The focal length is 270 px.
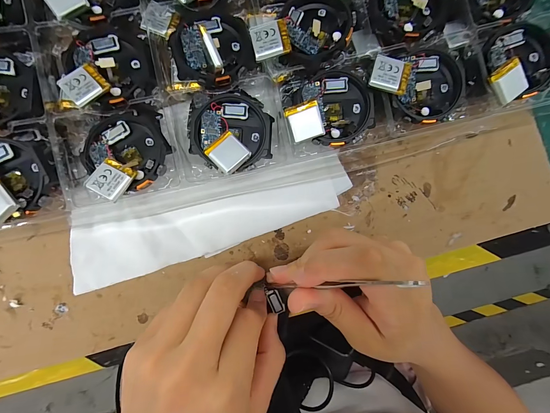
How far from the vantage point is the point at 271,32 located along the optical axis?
17.0 centimetres

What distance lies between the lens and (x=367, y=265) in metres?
0.119

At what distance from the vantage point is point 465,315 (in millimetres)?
1010

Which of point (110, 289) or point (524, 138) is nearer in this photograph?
point (110, 289)

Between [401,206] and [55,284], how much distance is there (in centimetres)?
26.7

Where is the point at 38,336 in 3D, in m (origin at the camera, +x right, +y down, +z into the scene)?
(-0.170, 0.094, 0.191)

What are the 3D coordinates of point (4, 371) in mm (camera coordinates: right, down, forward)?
(-192, 118, 189)

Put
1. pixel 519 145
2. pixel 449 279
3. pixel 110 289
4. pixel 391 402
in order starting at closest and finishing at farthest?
pixel 110 289 < pixel 519 145 < pixel 391 402 < pixel 449 279

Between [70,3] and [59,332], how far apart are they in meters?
0.221

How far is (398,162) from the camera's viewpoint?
21.7 centimetres

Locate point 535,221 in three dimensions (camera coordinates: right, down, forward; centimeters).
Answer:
(20.8, 1.3, 21.6)

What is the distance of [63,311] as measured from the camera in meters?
0.194

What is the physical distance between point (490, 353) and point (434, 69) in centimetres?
125.7

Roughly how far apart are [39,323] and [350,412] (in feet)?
0.999

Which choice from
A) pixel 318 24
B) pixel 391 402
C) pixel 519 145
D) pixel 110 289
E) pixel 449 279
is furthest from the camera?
pixel 449 279

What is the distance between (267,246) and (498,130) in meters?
0.207

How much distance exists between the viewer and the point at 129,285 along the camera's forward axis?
198 mm

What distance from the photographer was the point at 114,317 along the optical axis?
195 millimetres

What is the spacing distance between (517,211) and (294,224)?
0.589ft

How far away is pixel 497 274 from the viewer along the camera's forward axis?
1.138m

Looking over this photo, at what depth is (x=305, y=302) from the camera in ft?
0.448

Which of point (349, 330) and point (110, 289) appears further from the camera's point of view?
point (110, 289)

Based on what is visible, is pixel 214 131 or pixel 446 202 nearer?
pixel 214 131
